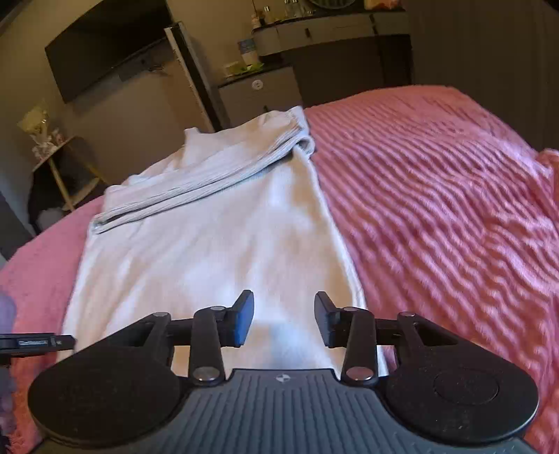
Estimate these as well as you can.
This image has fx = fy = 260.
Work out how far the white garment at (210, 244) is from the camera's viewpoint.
26.5 cm
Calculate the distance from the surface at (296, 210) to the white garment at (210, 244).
9.7 cm
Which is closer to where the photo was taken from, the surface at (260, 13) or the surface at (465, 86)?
the surface at (465, 86)
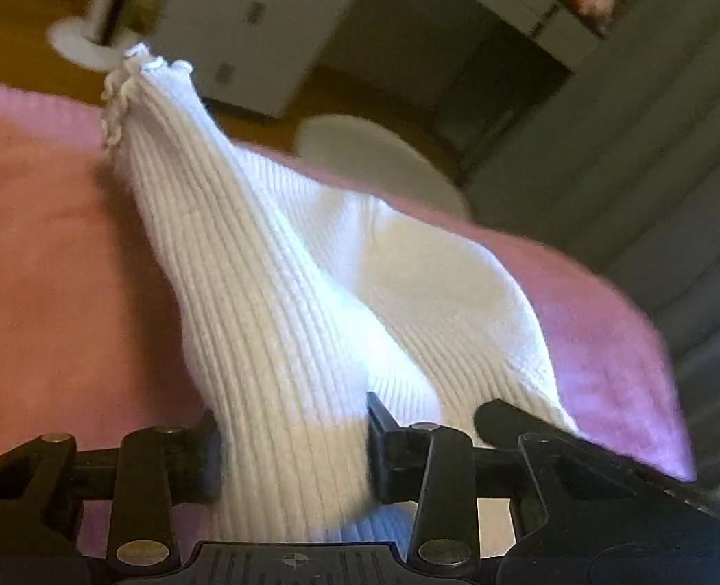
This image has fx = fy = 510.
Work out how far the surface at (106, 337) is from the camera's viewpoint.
21.4 cm
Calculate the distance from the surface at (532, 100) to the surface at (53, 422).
167.6 cm
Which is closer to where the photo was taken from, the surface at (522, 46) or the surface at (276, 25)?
the surface at (276, 25)
